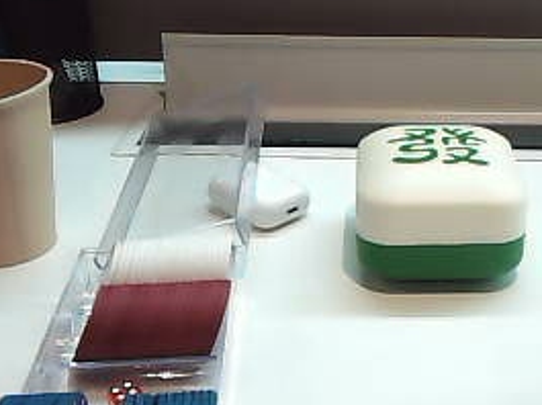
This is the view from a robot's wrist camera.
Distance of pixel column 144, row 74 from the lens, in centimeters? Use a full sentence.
From where the picture was taken, pixel column 144, row 74 is about 77.7 cm away.

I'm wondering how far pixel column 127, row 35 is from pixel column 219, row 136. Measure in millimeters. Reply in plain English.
Straight-line distance, pixel column 219, row 136 to pixel column 127, row 35: 148 mm.

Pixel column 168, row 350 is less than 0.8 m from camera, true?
Yes

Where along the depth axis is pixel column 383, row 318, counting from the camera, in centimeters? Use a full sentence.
In this image, the depth of pixel column 383, row 318 is roughly 44.5 cm.

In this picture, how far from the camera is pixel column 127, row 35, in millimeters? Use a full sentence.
The range from the camera to pixel column 127, row 35 is 764 mm.

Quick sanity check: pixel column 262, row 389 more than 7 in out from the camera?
Yes

